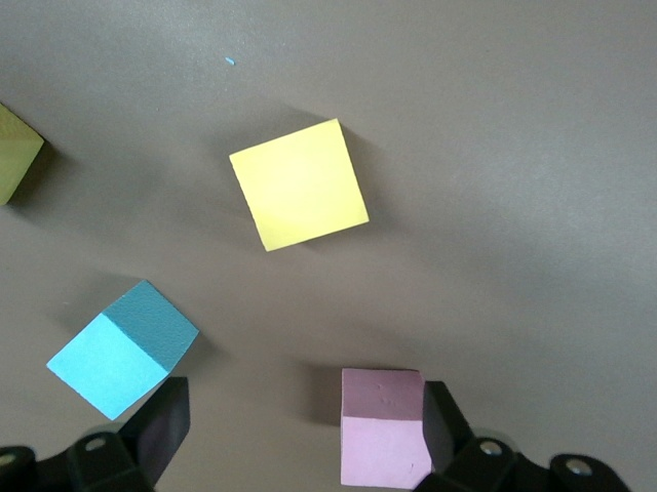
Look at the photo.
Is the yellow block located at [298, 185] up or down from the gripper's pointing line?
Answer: up
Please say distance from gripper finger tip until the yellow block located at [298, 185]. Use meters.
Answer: 0.116 m
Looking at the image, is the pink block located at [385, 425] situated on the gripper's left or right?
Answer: right
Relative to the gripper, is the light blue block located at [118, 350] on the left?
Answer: yes
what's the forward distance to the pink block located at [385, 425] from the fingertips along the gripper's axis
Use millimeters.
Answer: 100 mm
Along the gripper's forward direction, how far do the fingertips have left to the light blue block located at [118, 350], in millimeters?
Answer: 95 mm
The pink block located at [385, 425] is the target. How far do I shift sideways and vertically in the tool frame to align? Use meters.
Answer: right 0.047 m / down 0.066 m
